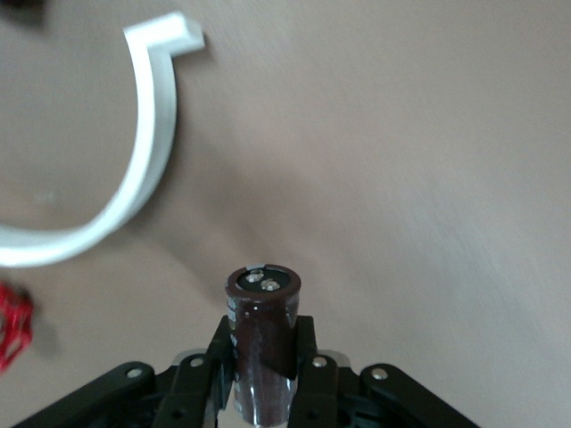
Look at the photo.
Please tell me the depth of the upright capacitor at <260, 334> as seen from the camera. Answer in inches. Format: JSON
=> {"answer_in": 5.1}
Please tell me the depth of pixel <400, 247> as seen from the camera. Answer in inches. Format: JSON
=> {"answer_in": 7.4}
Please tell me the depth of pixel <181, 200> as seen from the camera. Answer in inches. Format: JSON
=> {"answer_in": 7.2}
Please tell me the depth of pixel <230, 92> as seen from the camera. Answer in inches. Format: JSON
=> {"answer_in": 6.5}
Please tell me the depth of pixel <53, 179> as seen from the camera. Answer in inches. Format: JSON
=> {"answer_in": 7.1}
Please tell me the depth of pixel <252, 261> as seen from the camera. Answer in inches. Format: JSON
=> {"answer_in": 7.6}
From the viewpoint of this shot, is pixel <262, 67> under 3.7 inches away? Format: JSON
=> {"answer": false}
